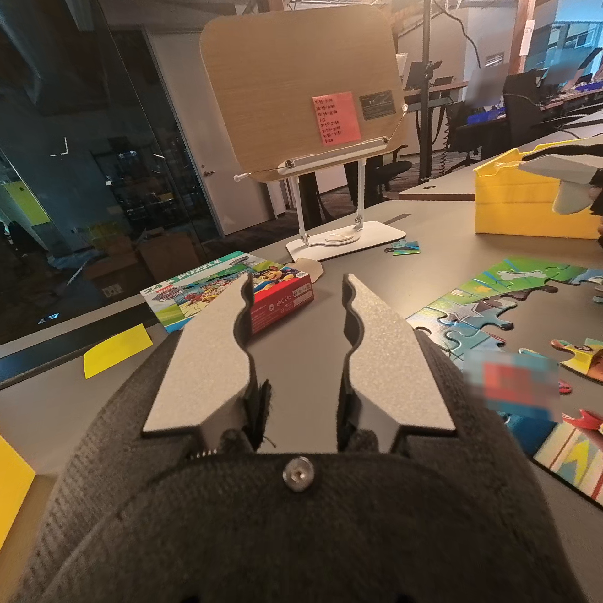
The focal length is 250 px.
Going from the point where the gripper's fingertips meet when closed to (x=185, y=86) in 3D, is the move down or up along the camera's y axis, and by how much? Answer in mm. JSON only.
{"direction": "up", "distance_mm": 2707}

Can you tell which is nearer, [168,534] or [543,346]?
[168,534]

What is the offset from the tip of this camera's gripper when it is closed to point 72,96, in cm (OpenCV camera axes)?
(-293.8, -261.6, 309.6)

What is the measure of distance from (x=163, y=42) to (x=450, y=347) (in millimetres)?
4474

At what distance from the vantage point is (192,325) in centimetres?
9.4

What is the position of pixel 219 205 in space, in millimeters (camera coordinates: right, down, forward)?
(-1244, -1454, 3847)

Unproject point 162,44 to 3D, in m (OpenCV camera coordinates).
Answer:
(-1.629, -3.011, 2.959)

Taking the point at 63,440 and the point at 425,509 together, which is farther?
the point at 63,440

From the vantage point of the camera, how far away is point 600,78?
398.8cm

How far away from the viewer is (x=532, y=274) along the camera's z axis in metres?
0.300

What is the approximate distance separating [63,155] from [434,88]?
4588 millimetres

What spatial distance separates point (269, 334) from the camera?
0.302 metres

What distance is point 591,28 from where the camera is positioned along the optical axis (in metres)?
4.258

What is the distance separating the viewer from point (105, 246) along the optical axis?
2.855 metres

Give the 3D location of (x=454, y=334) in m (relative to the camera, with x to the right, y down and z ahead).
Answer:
(0.147, 0.032, 0.242)

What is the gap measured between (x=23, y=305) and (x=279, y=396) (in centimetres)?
412.7

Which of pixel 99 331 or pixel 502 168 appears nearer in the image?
pixel 502 168

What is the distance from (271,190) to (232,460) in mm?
4493

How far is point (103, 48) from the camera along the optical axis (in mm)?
2926

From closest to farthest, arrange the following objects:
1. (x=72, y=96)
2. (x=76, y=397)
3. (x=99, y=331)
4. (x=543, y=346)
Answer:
(x=543, y=346) → (x=76, y=397) → (x=99, y=331) → (x=72, y=96)

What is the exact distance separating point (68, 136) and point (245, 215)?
2.495 meters

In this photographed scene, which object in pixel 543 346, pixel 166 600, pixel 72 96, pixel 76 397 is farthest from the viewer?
pixel 72 96

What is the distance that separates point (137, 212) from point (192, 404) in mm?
4507

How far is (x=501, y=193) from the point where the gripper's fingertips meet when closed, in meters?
0.407

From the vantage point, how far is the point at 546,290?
269 millimetres

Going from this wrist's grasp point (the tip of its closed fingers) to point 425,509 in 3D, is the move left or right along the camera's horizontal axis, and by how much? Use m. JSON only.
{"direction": "right", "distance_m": 0.022}

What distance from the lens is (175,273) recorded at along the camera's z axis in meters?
2.653
